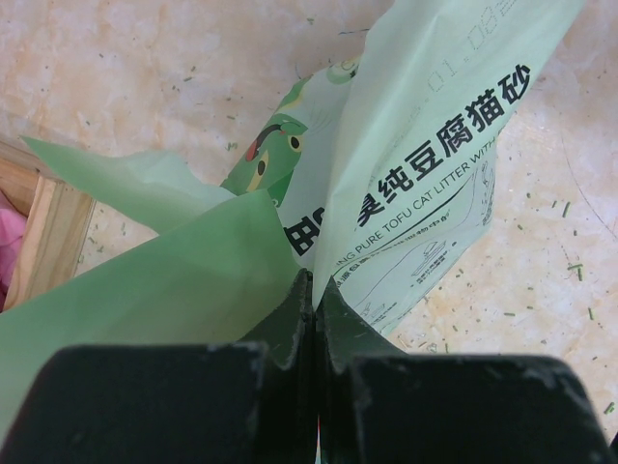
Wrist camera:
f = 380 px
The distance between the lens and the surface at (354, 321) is 9 centimeters.
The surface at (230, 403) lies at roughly 3 centimeters from the camera.
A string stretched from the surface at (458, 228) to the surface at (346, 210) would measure 10 centimeters.
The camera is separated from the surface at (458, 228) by 18 centimeters.
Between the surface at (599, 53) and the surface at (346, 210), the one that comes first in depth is the surface at (346, 210).
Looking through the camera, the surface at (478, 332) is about 32 centimeters away.
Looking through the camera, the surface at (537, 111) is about 29 centimeters away.
